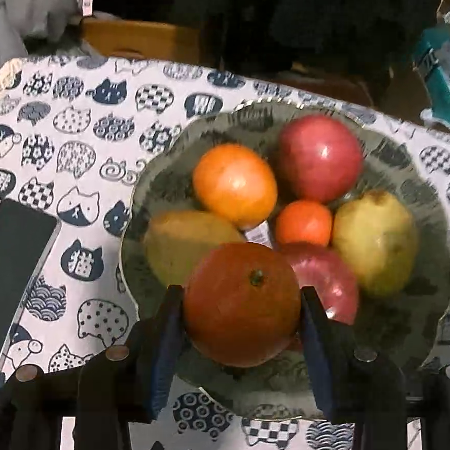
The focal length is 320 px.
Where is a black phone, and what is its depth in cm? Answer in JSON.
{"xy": [14, 246], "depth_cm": 21.9}
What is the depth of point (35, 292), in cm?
21.4
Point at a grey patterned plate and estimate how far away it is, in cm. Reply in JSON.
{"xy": [399, 325], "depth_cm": 21.1}
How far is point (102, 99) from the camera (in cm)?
29.9
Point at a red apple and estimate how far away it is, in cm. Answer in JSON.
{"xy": [319, 153], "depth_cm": 21.5}
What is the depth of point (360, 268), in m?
0.20
